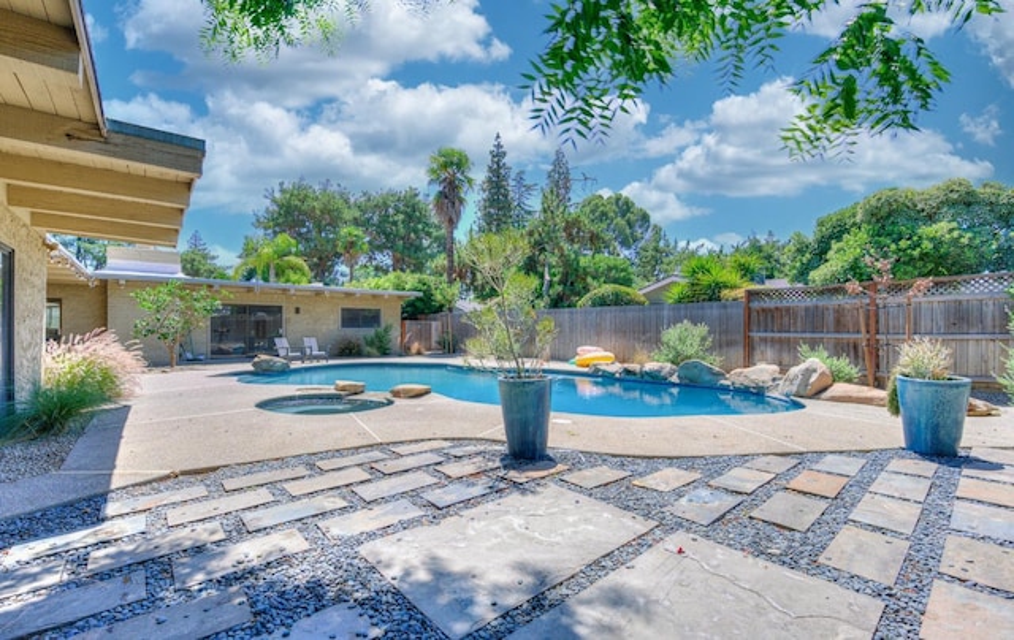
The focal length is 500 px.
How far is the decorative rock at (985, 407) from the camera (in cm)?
627.5
